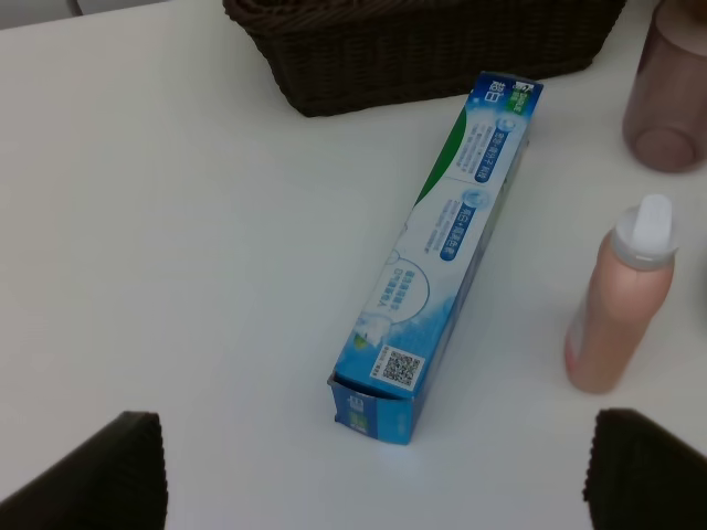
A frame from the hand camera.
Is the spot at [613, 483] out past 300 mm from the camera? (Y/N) N.
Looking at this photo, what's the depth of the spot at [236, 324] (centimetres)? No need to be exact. 40 cm.
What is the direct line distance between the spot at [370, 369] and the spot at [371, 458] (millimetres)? 63 mm.
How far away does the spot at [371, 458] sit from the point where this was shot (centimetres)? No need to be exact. 35 cm.
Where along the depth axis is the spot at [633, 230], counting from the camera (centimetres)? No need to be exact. 29 cm.
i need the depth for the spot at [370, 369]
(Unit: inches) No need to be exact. 12 in.
